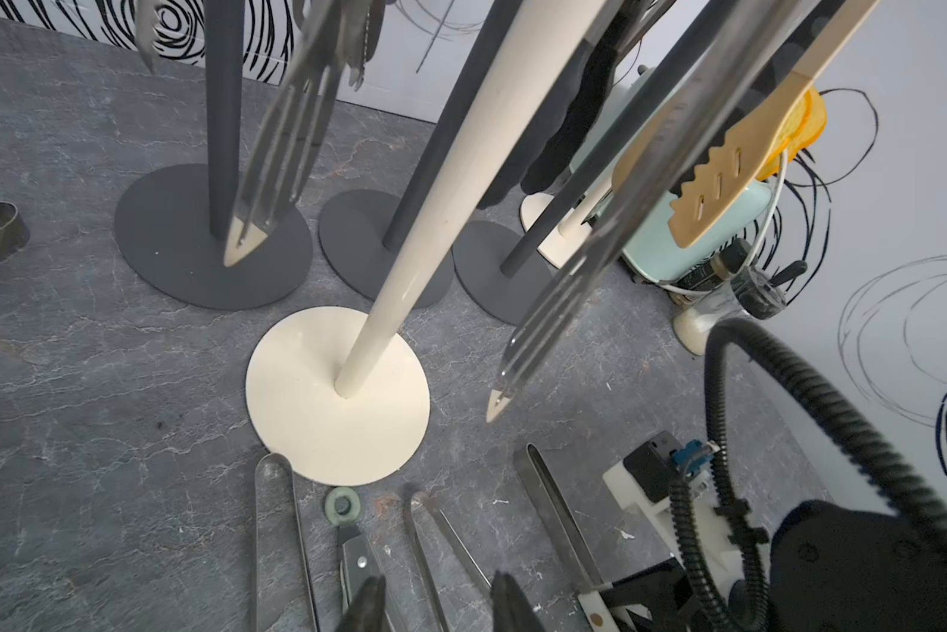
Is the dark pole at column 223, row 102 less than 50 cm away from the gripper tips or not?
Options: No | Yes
Yes
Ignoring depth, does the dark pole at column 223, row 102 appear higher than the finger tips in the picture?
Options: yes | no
yes
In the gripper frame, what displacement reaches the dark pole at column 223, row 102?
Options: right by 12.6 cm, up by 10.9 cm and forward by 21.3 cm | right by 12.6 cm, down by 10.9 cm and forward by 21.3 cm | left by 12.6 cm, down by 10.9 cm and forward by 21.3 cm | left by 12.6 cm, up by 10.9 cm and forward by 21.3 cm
left by 12.6 cm, up by 10.9 cm and forward by 21.3 cm
